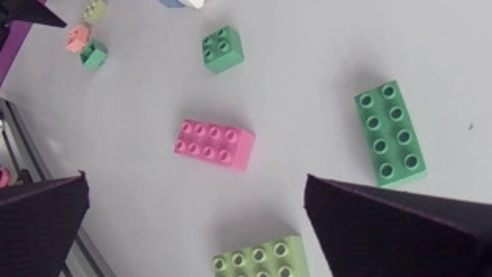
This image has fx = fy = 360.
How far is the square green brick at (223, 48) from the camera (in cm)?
32.6
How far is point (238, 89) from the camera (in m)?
0.307
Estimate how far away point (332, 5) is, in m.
0.278
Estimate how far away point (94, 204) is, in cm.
36.9
